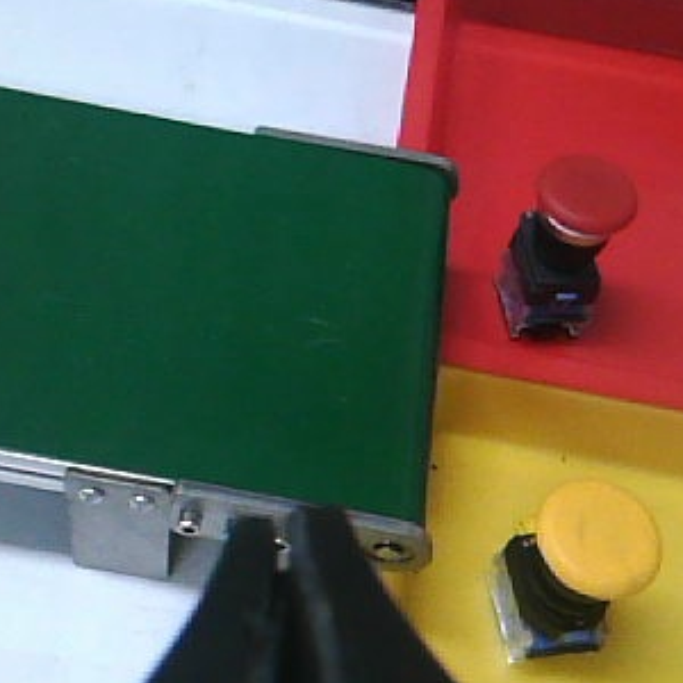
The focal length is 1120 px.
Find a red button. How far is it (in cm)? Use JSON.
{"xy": [588, 194], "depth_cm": 41.1}
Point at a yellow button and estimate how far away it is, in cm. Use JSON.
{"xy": [597, 536], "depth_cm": 33.8}
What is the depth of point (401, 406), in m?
0.363
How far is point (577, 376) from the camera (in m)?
0.420
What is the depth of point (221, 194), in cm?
40.6
